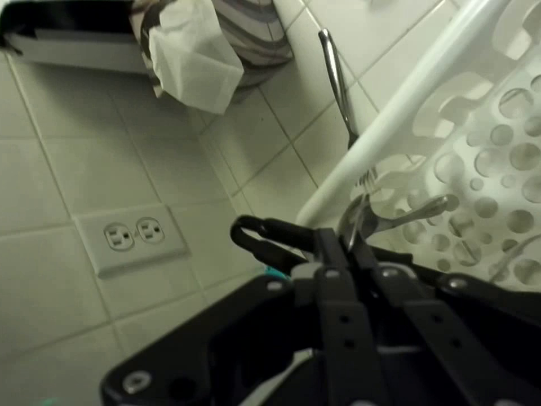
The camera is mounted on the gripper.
### Farther one, pixel (305, 164) or pixel (393, 27)?
pixel (305, 164)

### Report the depth value at pixel (239, 203). I need it in centimetres. Digits only.
58.0

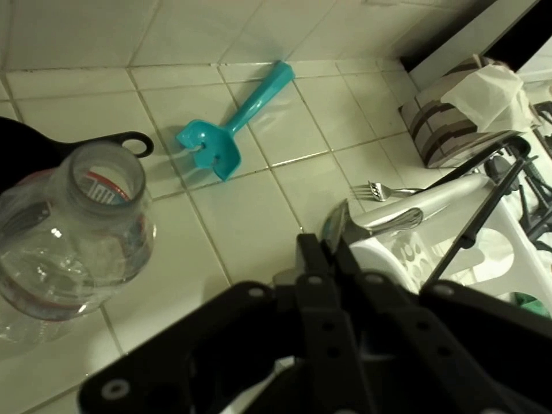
### Farther one, pixel (33, 336) or pixel (138, 76)?
pixel (138, 76)

### Report the depth value at pixel (196, 106). I need it in centimetres. Digits only.
43.8

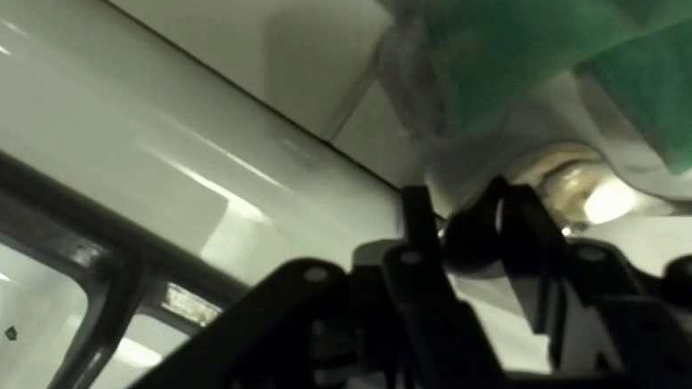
### Report the depth value at pixel (84, 357). I need it in centimetres. Digits only.
16.3

